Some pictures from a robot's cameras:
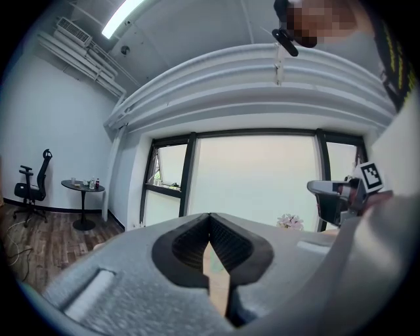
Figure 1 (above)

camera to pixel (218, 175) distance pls About 1.23 meters.
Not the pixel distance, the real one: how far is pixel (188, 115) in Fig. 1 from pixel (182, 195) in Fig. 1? About 1.04 meters.
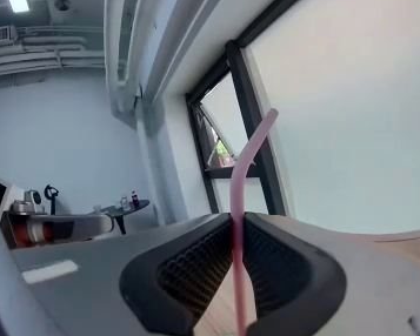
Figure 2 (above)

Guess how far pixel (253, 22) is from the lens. About 0.83 meters.
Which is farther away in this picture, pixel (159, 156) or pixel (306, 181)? Pixel (159, 156).
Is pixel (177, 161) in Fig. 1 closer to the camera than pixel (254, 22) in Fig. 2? No.
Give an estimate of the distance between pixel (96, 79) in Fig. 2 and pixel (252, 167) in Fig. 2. About 2.61 meters.
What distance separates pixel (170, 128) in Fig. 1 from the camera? About 1.31 meters.
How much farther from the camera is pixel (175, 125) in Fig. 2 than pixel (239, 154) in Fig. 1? 0.60 meters.
